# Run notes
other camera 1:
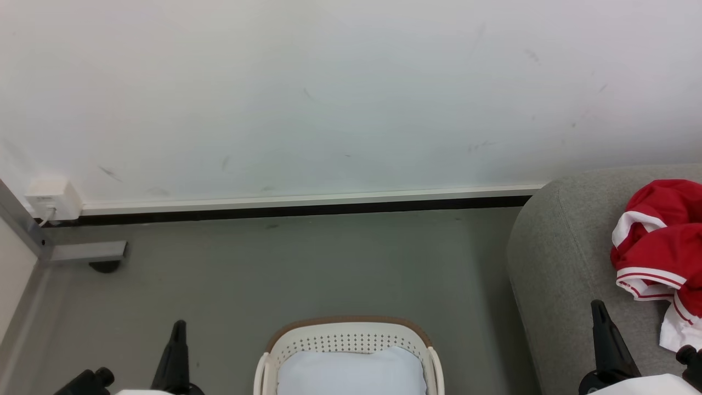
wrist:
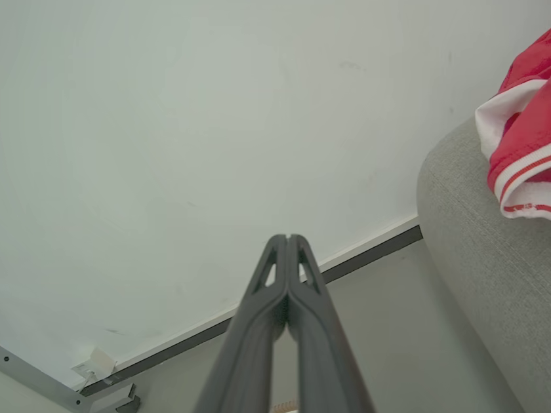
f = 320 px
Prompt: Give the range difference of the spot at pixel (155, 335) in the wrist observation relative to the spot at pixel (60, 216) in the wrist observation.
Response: about 19.4 centimetres

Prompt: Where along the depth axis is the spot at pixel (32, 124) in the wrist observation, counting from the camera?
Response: about 64.4 centimetres

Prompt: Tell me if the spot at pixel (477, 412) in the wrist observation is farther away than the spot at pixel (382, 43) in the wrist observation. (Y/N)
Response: N

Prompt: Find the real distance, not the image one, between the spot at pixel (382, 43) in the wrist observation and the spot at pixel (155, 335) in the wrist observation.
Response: about 94.3 centimetres

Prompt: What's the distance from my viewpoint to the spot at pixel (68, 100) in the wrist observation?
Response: about 62.1 centimetres

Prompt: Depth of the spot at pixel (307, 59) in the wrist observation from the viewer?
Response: about 57.4 centimetres

